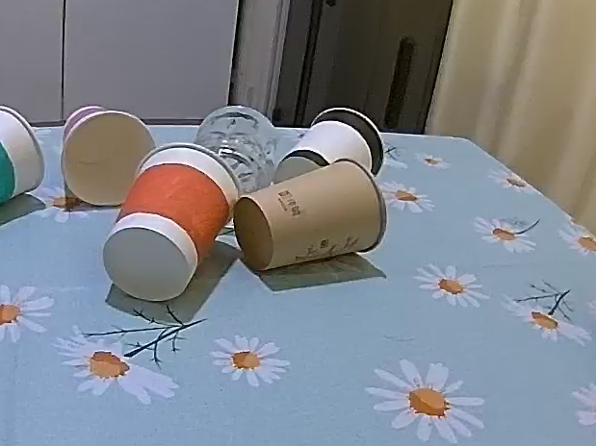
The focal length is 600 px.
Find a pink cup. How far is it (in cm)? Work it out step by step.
Position in the image: (103, 141)
Opposite edges: (99, 205), (113, 110)
Size in pixels = sqrt((113 - 99)^2 + (205 - 110)^2) = 96 px
Real size ≈ 7.5 cm
Depth = focal length * real size / size in pixels = 600 * 7.5 / 96 = 46.9 cm
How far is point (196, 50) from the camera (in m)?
1.650
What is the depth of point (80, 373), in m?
0.302
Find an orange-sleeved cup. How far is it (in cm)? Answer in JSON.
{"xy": [168, 223], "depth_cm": 33.5}
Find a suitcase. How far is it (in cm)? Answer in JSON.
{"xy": [366, 36], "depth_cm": 122.6}
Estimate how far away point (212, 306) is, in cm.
36.5
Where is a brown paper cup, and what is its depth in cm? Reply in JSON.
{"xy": [310, 228], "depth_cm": 38.0}
